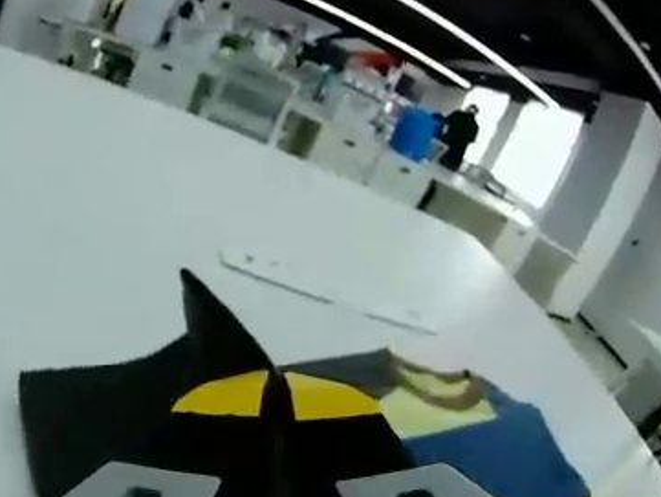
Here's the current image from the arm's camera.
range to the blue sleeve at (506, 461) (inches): 11.9
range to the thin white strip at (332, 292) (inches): 17.5
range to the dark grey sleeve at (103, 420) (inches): 6.8
